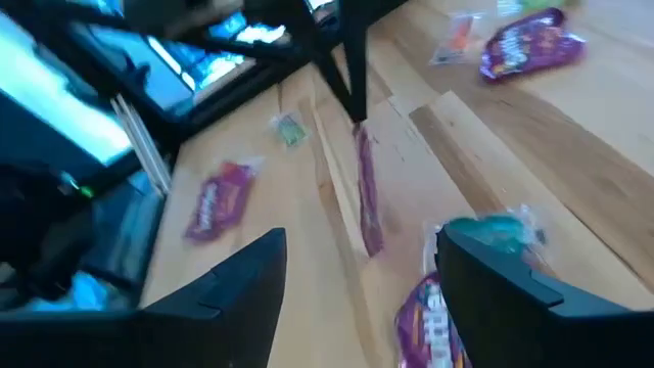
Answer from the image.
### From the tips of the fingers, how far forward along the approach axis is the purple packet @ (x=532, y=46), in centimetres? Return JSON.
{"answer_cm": 20}

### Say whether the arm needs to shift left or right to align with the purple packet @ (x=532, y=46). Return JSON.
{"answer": "right"}

